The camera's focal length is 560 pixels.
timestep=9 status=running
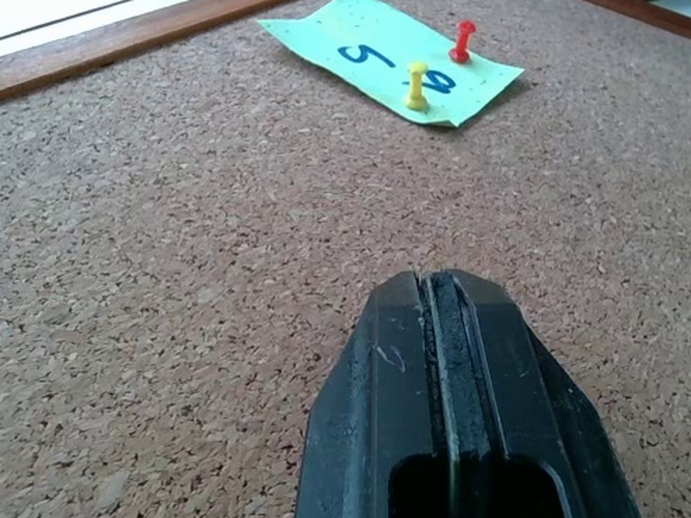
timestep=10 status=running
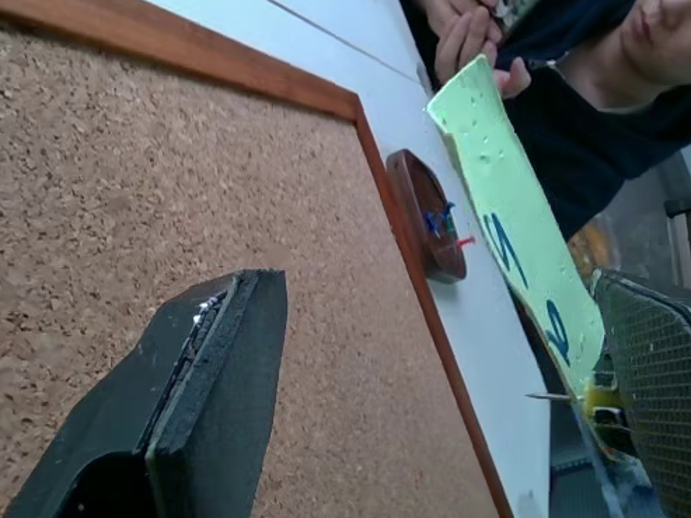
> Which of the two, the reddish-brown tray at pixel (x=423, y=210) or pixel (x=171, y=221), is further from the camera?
The reddish-brown tray at pixel (x=423, y=210).
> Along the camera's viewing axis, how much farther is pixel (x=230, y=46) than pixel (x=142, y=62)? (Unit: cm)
About 4 cm.
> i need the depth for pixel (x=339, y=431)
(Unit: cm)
About 17 cm.
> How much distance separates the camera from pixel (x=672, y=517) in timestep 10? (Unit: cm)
About 7 cm.
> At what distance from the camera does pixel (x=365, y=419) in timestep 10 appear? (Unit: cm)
About 19 cm.
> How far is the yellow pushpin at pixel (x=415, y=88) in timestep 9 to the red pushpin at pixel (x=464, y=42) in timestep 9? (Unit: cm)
About 4 cm.
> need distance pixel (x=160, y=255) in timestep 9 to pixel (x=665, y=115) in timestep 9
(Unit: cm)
About 17 cm.
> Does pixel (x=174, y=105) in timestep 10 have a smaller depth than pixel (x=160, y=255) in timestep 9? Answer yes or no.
No.
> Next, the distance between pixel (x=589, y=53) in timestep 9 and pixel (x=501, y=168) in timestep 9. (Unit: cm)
About 9 cm.
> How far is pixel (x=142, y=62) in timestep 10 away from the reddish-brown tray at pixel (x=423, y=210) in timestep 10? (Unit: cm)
About 24 cm.
